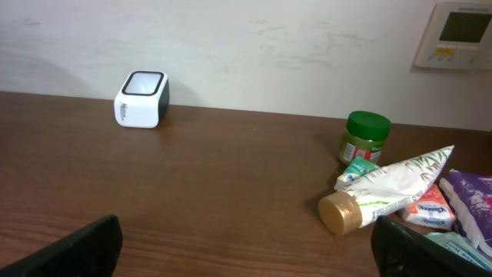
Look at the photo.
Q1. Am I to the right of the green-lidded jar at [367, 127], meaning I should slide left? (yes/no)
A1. no

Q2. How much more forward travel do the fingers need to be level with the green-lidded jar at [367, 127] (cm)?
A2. 29.4 cm

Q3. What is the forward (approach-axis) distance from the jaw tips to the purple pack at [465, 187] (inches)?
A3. 7.7 in

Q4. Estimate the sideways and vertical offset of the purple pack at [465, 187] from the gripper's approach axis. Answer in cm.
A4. right by 28.7 cm; down by 12.1 cm

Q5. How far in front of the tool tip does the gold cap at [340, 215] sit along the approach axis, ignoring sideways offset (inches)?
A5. 5.9 in

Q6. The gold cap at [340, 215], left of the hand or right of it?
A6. right

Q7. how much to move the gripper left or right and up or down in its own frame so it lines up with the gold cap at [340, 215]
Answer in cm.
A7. right by 11.0 cm; down by 12.7 cm

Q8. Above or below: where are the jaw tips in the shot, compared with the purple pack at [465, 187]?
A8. below

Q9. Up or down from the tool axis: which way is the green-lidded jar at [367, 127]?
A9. down

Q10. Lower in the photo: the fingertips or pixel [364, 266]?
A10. pixel [364, 266]

